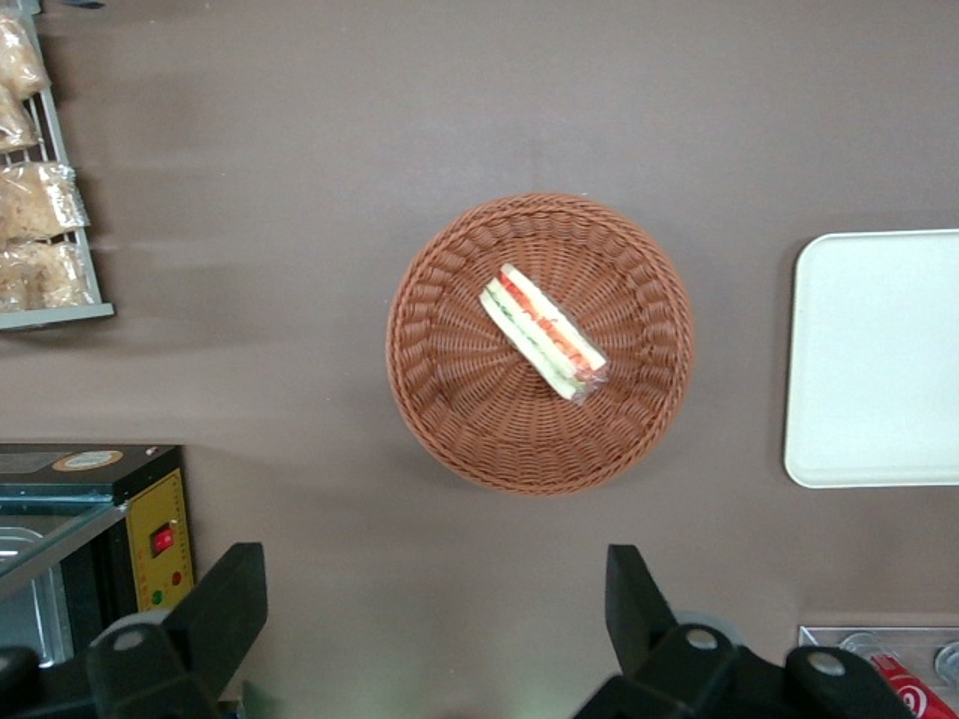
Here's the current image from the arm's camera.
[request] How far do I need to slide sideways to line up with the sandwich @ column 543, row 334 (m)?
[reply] Looks like 0.066 metres to the right.
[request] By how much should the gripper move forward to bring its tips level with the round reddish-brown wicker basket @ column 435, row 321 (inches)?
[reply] About 17.5 inches along the axis.
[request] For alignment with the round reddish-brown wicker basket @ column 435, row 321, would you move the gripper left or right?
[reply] I'm going with left.
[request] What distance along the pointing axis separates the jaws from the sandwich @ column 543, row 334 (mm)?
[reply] Around 355 millimetres forward.
